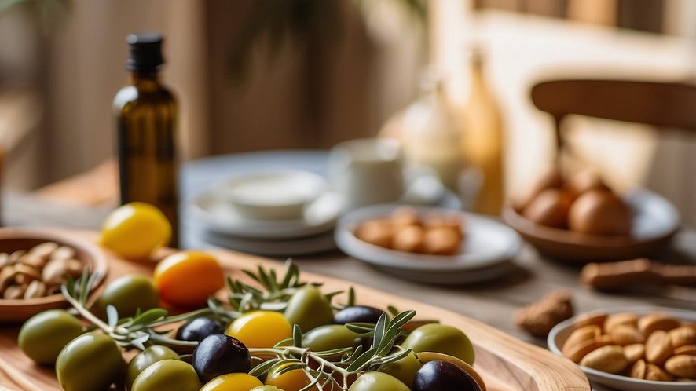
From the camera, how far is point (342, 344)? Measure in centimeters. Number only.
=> 75.8
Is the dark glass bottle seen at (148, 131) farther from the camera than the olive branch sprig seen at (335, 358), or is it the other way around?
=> dark glass bottle
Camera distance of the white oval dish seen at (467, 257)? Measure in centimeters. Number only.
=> 101.1
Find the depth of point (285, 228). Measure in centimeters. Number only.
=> 105.7
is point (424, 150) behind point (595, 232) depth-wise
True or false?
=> True
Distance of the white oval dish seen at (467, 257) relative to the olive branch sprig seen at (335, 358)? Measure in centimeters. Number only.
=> 28.4
